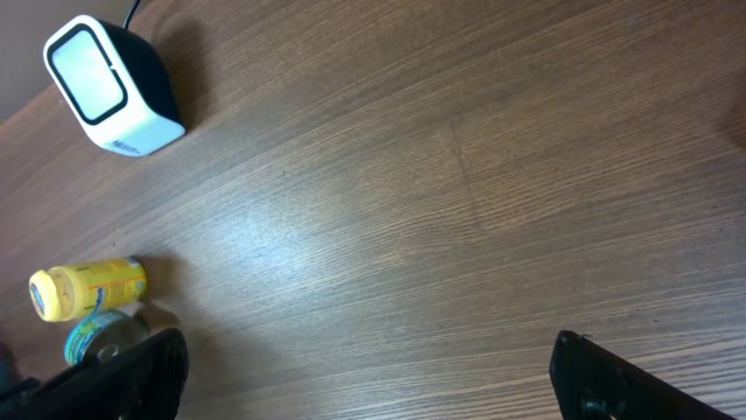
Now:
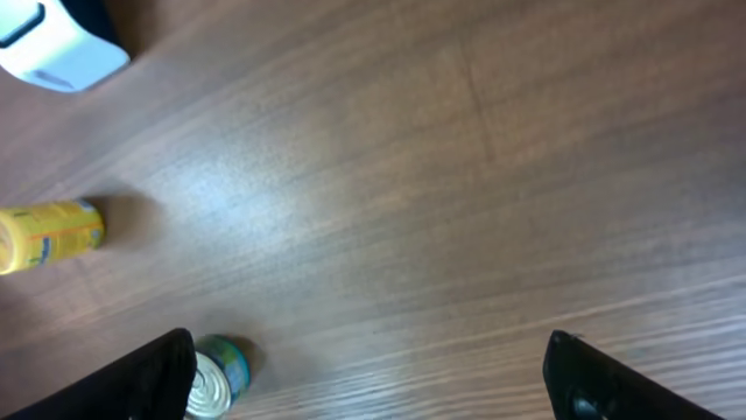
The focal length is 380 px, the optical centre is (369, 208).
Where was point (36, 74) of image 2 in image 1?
[114, 143]
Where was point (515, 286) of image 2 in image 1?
[502, 342]
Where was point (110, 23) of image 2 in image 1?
[174, 105]
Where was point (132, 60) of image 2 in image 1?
[186, 131]
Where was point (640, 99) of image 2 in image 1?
[608, 178]
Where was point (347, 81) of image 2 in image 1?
[358, 154]
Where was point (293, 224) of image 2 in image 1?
[307, 275]
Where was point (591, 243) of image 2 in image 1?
[570, 305]
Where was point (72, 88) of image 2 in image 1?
[139, 153]
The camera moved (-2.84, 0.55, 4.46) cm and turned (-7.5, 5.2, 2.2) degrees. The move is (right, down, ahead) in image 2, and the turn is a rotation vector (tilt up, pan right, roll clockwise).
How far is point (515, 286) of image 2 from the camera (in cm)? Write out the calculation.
Match in image 1: (502, 342)
Lens distortion: small
Corrected for the turn = (502, 342) rotated by (7.5, -5.2, -2.2) degrees = (464, 281)
Parallax in x = 464 - 515 = -51 px
Pixels from centre = 464 - 369 = 95 px
Depth = (focal length * move right - pixels from centre * move ahead) / parallax = (380 * (-2.84) - 95 * 4.46) / (-51) = (-1079.2 - 423.7) / (-51) = -1502.9 / (-51) = 29.5 cm
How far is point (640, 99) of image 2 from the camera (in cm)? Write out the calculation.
Match in image 1: (608, 178)
Lens distortion: small
Corrected for the turn = (608, 178) rotated by (7.5, -5.2, -2.2) degrees = (564, 122)
Parallax in x = 564 - 640 = -76 px
Pixels from centre = 564 - 369 = 195 px
Depth = (focal length * move right - pixels from centre * move ahead) / parallax = (380 * (-2.84) - 195 * 4.46) / (-76) = (-1079.2 - 869.7) / (-76) = -1948.9 / (-76) = 25.6 cm
